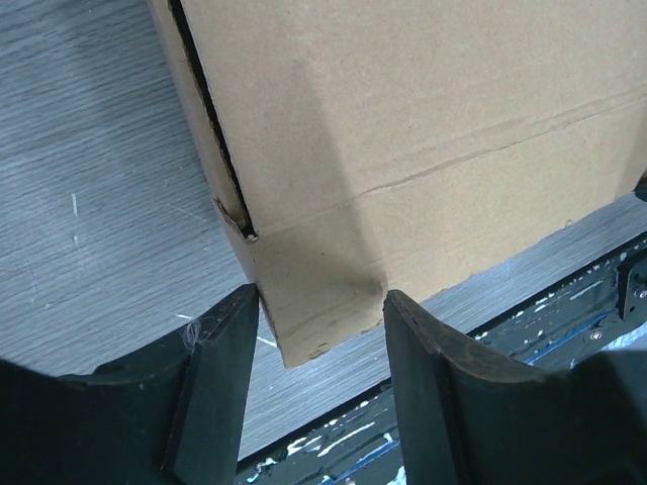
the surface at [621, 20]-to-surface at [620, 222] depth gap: 17.4 cm
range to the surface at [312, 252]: 13.3 cm
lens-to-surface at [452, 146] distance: 13.9 cm
